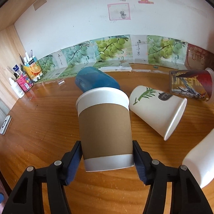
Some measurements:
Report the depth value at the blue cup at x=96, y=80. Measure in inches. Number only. 7.8
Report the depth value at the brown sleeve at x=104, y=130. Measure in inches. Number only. 3.6
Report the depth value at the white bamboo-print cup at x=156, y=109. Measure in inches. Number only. 4.6
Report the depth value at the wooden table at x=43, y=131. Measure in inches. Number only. 8.4
